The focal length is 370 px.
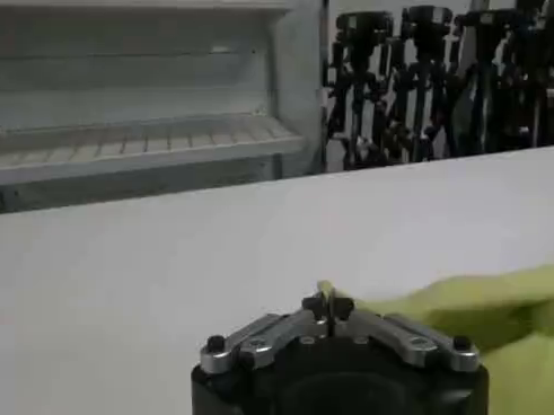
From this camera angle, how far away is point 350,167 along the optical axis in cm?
118.4

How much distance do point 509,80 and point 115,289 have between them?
148.3cm

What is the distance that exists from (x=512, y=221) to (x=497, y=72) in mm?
1185

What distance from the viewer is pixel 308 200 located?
50.6 centimetres

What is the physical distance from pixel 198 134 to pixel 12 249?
73.5 cm

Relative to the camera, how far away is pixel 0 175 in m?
0.877

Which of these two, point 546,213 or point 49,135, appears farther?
point 49,135

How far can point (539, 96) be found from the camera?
4.451 feet

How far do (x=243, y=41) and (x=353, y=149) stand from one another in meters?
0.518

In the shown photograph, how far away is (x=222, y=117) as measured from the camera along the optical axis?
1270 mm

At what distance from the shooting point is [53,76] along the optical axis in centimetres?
115.2

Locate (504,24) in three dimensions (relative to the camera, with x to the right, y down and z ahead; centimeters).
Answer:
(78.4, -63.1, 122.3)

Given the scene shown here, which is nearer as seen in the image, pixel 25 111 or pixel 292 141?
pixel 292 141

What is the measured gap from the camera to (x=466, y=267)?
13.55 inches

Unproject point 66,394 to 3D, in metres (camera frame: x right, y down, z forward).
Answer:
(-0.132, 0.117, 0.240)

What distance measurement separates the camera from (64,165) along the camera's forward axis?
904 mm

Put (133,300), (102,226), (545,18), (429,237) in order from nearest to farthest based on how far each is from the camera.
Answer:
1. (133,300)
2. (429,237)
3. (102,226)
4. (545,18)

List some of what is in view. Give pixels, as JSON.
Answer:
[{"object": "shirt", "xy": [552, 299]}]
